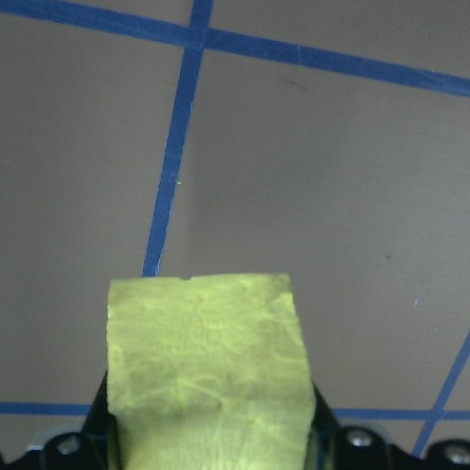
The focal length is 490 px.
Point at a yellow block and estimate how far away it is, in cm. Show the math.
Location: (211, 390)
Opposite edges: (108, 372), (309, 372)
Apparent span = 309 − 108 = 201 px
Real span ≈ 5.6 cm
Distance = focal length × real span ÷ apparent span = 490 × 5.6 ÷ 201 = 13.7 cm
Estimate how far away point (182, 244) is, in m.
0.283
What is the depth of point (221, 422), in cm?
12.8
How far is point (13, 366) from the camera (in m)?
0.297
